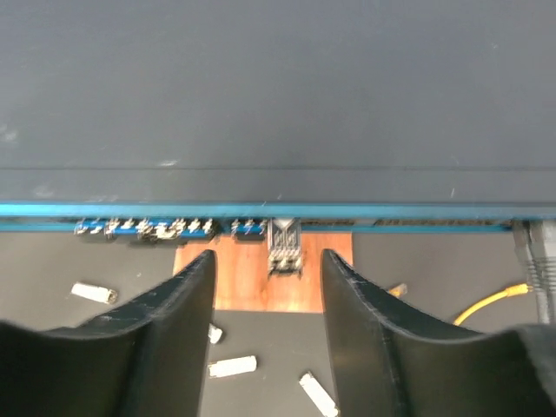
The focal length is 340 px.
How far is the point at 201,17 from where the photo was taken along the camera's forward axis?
16.5cm

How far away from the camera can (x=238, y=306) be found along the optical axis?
1.334 feet

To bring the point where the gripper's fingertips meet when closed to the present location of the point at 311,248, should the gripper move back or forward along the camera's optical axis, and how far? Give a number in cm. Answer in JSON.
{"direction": "forward", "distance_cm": 27.8}

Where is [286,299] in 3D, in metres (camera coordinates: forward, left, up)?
(0.408, -0.010, -0.105)

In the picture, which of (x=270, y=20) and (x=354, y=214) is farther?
(x=270, y=20)

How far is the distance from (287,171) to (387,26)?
0.090 m

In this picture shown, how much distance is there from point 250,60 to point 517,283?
1.407ft

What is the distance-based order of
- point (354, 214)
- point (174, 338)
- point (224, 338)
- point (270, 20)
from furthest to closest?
point (224, 338) > point (270, 20) > point (354, 214) > point (174, 338)

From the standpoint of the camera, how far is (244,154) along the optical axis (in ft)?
0.479

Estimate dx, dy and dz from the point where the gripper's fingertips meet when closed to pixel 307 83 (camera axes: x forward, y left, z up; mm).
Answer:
(6, -17, 78)

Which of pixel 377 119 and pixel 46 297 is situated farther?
pixel 46 297

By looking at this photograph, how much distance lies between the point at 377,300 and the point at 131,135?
0.396ft

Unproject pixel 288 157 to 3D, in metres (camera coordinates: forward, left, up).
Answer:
(0.146, -0.005, 0.023)

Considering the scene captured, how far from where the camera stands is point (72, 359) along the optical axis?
0.045 m

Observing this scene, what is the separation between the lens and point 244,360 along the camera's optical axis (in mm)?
393

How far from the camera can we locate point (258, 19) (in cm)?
16.4

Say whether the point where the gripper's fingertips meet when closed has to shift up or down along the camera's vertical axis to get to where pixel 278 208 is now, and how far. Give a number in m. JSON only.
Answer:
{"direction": "up", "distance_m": 0.021}

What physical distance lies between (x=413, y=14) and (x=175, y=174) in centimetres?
13.8

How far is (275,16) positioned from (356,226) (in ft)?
0.362

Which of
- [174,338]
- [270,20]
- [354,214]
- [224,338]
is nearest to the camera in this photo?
[174,338]

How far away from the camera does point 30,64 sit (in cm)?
15.7

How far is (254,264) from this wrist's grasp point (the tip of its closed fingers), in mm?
279

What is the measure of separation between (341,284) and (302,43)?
11.7 centimetres

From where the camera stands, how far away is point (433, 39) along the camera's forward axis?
0.162 metres

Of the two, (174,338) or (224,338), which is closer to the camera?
(174,338)

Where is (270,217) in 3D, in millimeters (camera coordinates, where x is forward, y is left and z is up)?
(144, 3, -3)

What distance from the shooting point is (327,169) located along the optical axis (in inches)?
5.71
